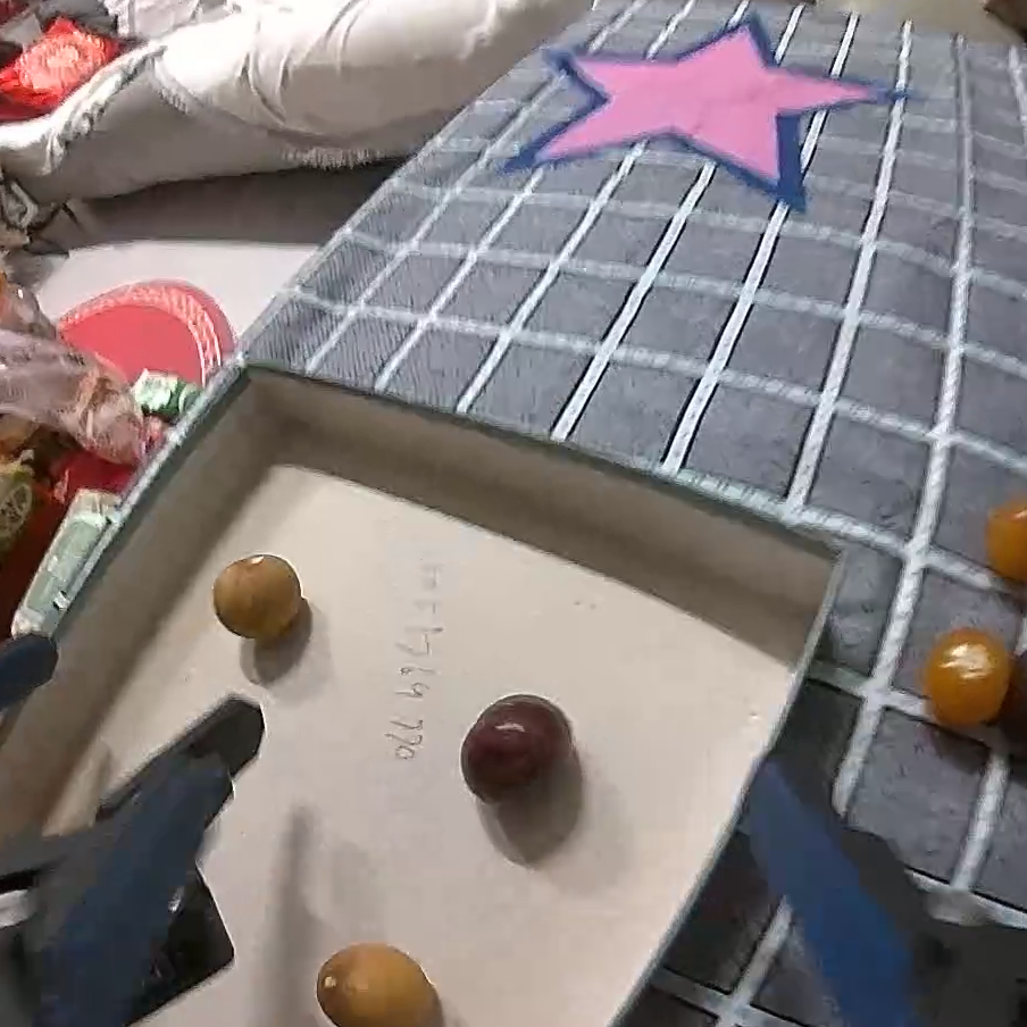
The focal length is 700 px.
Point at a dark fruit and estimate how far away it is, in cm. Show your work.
Location: (517, 741)
Endpoints: (463, 777), (561, 711)
Apparent size = √((561 - 463)² + (777 - 711)²) = 118 px
Real size ≈ 2.8 cm
Distance from the camera = focal length · real size / apparent size = 700 · 2.8 / 118 = 16.6 cm
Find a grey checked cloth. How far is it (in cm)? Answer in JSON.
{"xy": [1009, 243], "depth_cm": 20.0}
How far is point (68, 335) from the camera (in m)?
0.823
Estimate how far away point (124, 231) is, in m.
1.882
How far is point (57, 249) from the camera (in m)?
2.107
